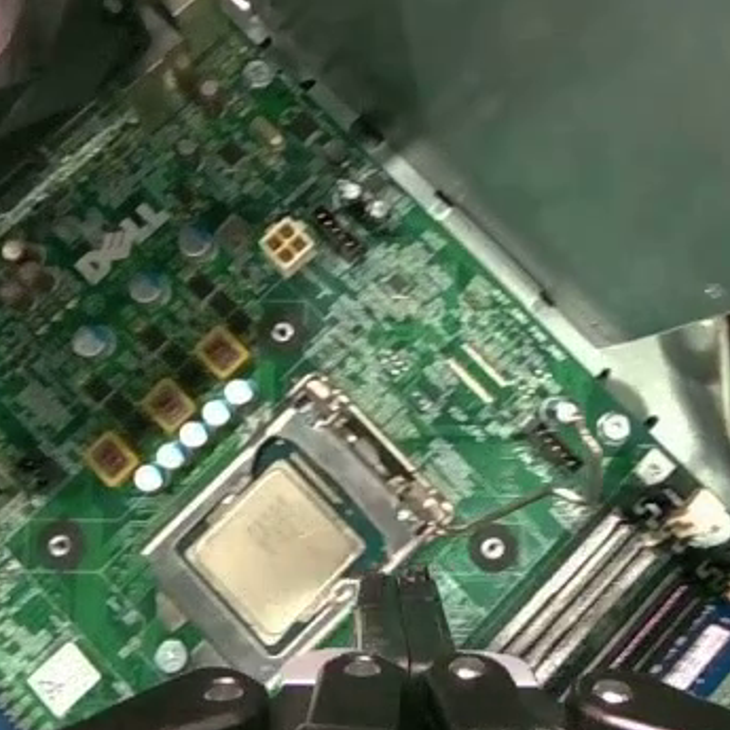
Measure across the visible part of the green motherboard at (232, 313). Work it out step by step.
True size ~ 16.0 cm
Edges: (217, 37), (252, 656)
Size in pixels = sqrt((252 - 217)**2 + (656 - 37)**2) = 620 px
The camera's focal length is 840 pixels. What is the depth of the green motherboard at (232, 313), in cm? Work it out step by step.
Depth = focal length * true size / size in pixels = 840 * 16.0 / 620 = 21.7 cm
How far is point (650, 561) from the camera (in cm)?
20.4
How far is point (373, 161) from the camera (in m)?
0.226
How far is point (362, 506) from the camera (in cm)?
20.5
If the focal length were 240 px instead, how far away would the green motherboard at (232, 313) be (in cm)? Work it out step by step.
Depth = focal length * true size / size in pixels = 240 * 16.0 / 620 = 6.2 cm
